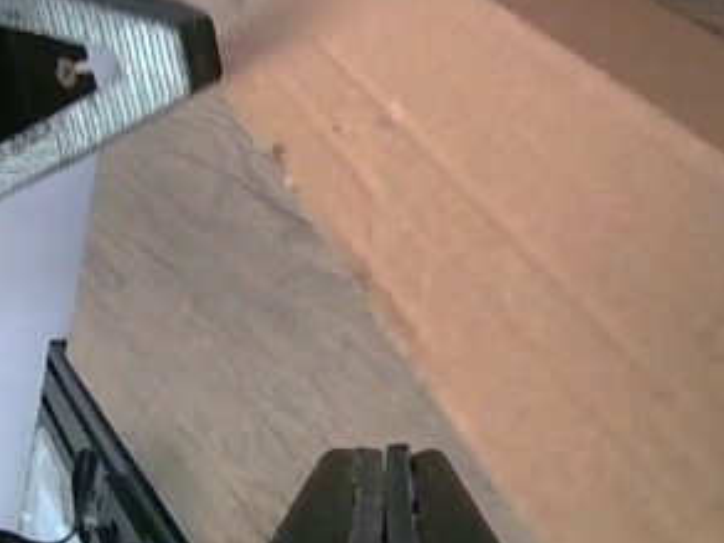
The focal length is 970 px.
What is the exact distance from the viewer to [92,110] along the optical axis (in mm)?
196

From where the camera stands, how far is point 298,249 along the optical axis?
425 mm

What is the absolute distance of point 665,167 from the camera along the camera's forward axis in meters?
0.128

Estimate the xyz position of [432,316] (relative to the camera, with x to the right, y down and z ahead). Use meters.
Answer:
(0.010, 0.006, 0.141)

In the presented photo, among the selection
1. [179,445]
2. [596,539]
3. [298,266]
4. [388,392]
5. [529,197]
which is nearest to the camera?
[596,539]

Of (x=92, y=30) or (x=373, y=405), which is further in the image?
(x=373, y=405)

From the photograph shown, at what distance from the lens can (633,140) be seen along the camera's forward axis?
0.437ft

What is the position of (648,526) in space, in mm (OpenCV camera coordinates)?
(31, 27, 108)

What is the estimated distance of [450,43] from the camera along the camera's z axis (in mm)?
166

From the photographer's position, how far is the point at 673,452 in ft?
0.363

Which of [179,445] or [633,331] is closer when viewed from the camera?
[633,331]

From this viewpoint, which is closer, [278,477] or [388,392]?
[388,392]

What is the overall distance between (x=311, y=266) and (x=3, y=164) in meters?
0.218

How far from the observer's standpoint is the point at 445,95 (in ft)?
0.530

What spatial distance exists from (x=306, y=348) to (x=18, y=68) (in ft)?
0.727

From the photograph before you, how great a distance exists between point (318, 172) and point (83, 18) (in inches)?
2.34

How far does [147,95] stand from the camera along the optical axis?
7.55 inches

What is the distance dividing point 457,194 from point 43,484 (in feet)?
2.216

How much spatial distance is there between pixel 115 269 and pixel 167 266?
9.9cm

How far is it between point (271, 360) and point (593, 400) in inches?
13.05

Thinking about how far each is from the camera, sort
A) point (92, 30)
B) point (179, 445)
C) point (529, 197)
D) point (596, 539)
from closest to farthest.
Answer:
point (596, 539) → point (529, 197) → point (92, 30) → point (179, 445)

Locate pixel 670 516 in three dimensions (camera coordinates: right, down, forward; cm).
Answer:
(3.3, 2.6, 10.7)

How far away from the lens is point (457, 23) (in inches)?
6.58
